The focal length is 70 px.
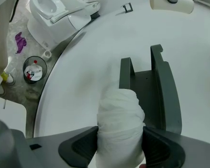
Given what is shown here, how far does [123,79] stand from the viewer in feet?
0.439

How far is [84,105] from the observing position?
0.865 feet

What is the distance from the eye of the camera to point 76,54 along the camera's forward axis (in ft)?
1.880

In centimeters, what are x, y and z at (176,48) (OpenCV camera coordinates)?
(24.2, -13.6, 16.9)

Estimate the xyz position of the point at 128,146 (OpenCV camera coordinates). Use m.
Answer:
(0.022, 0.069, 0.060)

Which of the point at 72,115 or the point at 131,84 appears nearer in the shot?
the point at 131,84

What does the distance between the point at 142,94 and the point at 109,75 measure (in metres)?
0.146

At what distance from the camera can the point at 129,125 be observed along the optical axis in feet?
0.220

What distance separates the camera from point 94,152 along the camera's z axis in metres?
0.070

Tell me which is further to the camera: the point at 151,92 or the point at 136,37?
the point at 136,37

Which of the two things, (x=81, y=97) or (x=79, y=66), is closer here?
(x=81, y=97)

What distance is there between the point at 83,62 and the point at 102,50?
133 mm

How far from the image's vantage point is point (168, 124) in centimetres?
5.4

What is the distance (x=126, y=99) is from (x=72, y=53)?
2.444ft

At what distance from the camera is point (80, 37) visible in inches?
32.23

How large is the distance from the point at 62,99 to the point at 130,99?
16.13 inches

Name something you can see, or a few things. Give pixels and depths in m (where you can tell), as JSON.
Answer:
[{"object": "new roll", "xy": [119, 131], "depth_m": 0.065}, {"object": "holder", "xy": [158, 88]}]

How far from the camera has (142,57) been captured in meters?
0.227
